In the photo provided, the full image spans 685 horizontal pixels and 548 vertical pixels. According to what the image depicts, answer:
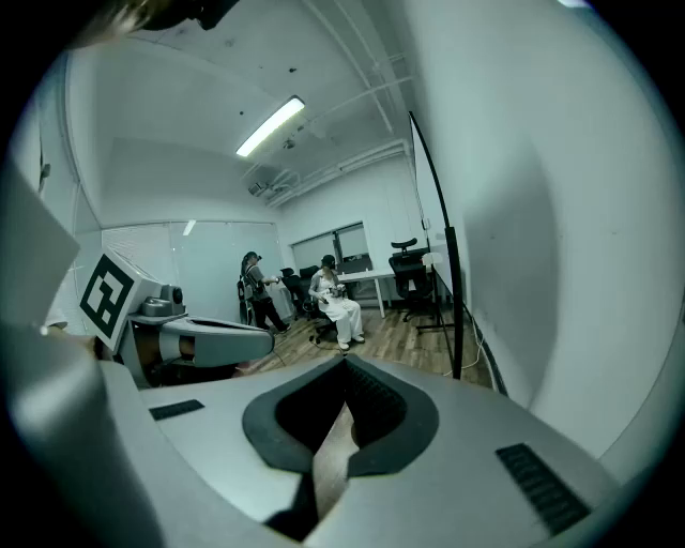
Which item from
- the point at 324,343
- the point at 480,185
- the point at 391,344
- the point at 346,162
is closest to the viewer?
the point at 480,185

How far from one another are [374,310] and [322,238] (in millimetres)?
2078

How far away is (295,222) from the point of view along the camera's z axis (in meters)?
4.030

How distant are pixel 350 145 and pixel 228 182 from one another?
287.1 centimetres

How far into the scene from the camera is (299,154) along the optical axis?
10.605 feet

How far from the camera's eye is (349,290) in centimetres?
389.7

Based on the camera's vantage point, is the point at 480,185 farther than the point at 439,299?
No

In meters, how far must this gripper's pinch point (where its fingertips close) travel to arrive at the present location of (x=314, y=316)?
2.260

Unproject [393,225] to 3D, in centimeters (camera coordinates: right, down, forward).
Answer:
(94.0, -92.1, 294.5)

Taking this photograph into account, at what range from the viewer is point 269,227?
3819 mm

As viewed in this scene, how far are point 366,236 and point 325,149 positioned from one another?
2211 millimetres

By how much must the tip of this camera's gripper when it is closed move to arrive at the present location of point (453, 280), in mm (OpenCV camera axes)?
(449, -23, 475)

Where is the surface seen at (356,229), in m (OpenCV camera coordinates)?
(0.279, -0.953, 3.424)

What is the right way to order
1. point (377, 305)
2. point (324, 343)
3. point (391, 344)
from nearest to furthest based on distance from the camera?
point (391, 344)
point (324, 343)
point (377, 305)

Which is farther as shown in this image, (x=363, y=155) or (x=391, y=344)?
(x=363, y=155)

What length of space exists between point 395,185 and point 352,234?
1351 millimetres

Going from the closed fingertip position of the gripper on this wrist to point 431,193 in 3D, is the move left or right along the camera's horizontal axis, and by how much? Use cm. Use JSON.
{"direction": "right", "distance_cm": 46.7}

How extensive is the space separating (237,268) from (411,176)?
3.941m

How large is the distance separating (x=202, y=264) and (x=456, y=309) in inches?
143.66

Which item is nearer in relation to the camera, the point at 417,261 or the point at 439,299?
the point at 417,261

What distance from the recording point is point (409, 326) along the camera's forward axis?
6.967 feet

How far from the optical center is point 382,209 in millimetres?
3000

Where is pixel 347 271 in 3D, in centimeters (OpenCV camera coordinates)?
(6.9, -4.6, 344.5)

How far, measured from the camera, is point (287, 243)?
13.879ft

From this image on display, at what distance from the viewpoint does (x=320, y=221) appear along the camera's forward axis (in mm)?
3688

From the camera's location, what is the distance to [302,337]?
99.95 inches

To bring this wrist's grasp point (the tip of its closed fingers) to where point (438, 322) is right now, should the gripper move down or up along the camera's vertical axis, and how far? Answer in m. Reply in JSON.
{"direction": "down", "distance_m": 0.541}
